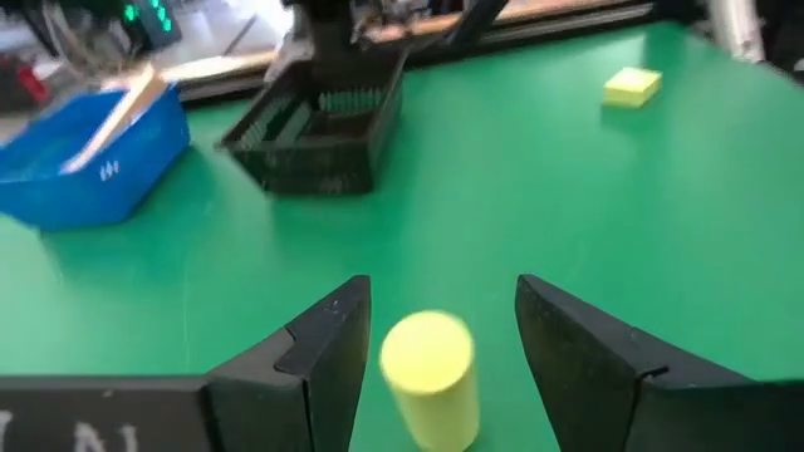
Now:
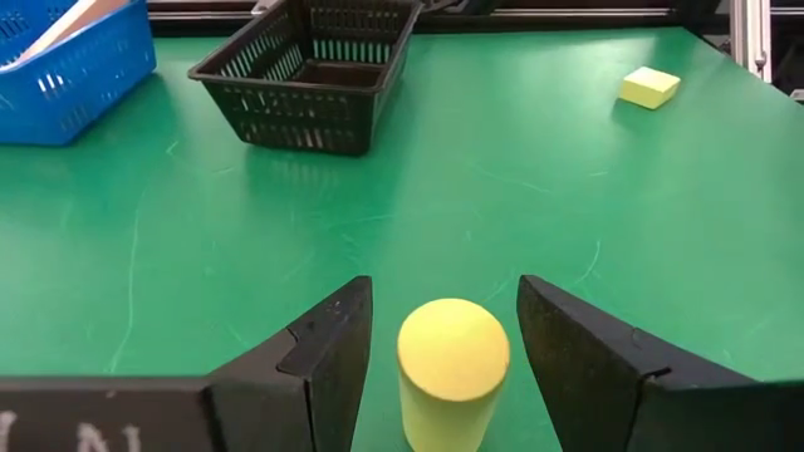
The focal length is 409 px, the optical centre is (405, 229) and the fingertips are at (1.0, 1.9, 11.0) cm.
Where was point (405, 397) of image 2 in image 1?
[403, 404]
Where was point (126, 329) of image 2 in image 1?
[185, 364]
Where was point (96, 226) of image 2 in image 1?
[153, 283]
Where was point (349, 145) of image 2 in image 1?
[355, 185]
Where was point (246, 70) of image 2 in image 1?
[263, 132]
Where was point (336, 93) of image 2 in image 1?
[334, 145]
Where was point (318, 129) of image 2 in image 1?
[326, 177]
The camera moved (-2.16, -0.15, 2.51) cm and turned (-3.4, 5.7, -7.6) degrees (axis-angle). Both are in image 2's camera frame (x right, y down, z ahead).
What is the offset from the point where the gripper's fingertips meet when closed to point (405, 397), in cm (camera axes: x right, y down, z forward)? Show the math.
Same point in image 1: (403, 404)
Lens distortion: small
Corrected for the turn = (403, 404) rotated by (3.4, -5.7, 7.6) degrees = (342, 373)
Disparity in x = 342 - 405 = -63 px
Pixels from centre = 342 - 405 = -63 px
Depth = (focal length * move right - pixels from centre * move ahead) / disparity = (409 * (-2.16) - (-63) * 2.51) / (-63) = (-883.44 - (-158.13)) / (-63) = -725.31 / (-63) = 11.5 cm
Right of the camera = (x - centre x) * depth / focal length = (405 - 405) * 11.5 / 409 = 0.0 cm
Down from the camera = (y - centre y) * depth / focal length = (397 - 229) * 11.5 / 409 = 4.7 cm
Offset = (right, down, depth) - fingertips = (0.0, 4.7, 11.5) - (1.0, 1.9, 11.0) = (-1.0, 2.8, 0.5) cm
Would closing now pinch that exact spot? no
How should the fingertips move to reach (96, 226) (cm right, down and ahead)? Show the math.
Same point in image 1: (153, 283)
Lens distortion: small
Corrected for the turn = (153, 283) rotated by (3.4, -5.7, 7.6) degrees = (90, 223)
Disparity in x = 90 - 96 = -6 px, too small to triangulate
Estimated depth: about 22.0 cm
Right of the camera: about -16.9 cm
Down from the camera: about -0.2 cm
Offset = (right, down, depth) - fingertips = (-16.9, -0.2, 22.0) - (1.0, 1.9, 11.0) = (-17.9, -2.1, 11.0) cm
Would closing now pinch that exact spot? no
